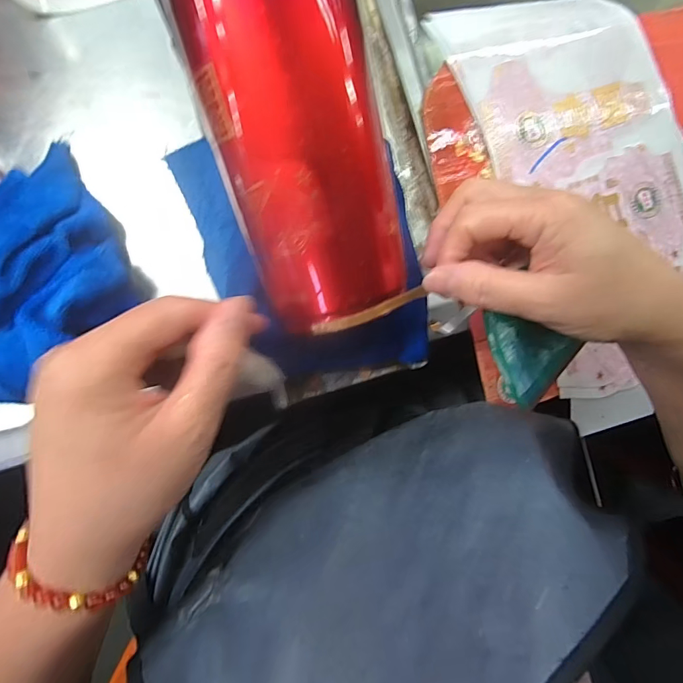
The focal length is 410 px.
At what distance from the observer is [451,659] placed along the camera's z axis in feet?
0.557

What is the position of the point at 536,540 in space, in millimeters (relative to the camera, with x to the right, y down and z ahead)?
(93, 92, 192)

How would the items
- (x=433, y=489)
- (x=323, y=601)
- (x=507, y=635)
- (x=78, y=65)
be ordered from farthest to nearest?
(x=78, y=65), (x=433, y=489), (x=323, y=601), (x=507, y=635)

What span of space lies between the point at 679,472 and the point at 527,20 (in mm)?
359

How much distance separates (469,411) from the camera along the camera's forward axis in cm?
26.6

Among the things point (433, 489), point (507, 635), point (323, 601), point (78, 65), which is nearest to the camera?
point (507, 635)

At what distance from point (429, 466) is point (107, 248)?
234 mm

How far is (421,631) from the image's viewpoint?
7.14 inches

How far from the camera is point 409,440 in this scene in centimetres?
27.3

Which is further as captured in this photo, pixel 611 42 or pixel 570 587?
pixel 611 42

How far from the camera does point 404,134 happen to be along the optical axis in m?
0.290

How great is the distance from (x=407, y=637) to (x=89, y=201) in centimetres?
29.6

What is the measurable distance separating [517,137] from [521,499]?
0.816 ft

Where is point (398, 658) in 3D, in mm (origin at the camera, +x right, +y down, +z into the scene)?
(25, 129, 176)

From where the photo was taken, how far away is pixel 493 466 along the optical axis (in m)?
0.224

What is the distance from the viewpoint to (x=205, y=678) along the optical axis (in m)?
0.192

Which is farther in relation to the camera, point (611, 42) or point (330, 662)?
point (611, 42)

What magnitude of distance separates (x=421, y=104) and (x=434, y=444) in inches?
9.45

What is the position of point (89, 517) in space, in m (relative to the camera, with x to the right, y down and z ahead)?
(-0.095, 0.066, 0.171)

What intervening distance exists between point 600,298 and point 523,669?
15.2 cm

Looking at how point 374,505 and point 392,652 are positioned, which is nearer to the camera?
point 392,652

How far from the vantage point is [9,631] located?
0.219 meters

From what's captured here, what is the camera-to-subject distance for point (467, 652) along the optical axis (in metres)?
0.170
